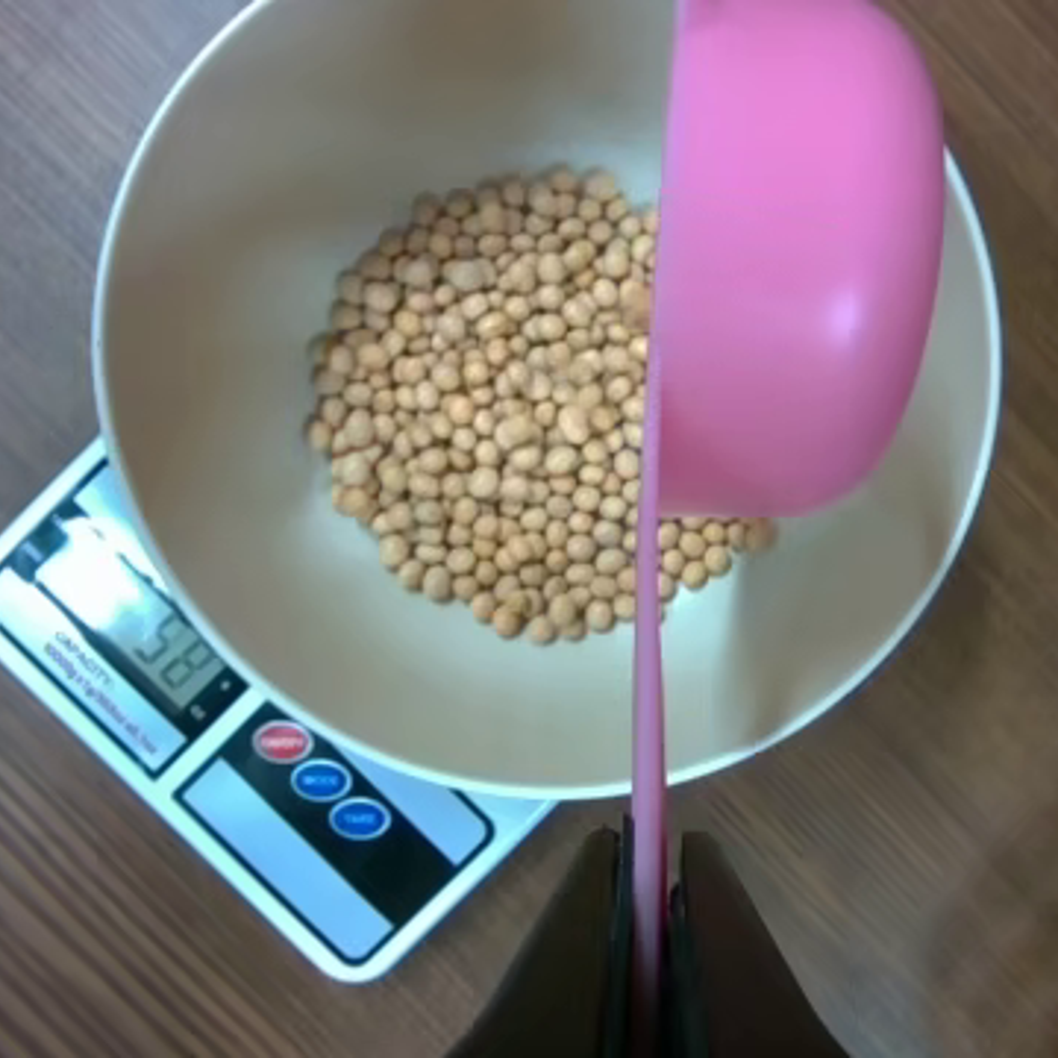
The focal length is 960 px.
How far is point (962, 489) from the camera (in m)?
0.19
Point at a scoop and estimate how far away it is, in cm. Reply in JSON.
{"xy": [800, 166], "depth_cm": 10.3}
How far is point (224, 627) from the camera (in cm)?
17.0
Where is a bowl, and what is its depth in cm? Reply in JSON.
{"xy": [345, 107], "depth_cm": 20.1}
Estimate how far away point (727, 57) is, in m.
0.11
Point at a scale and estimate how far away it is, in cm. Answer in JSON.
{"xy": [351, 847], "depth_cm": 25.0}
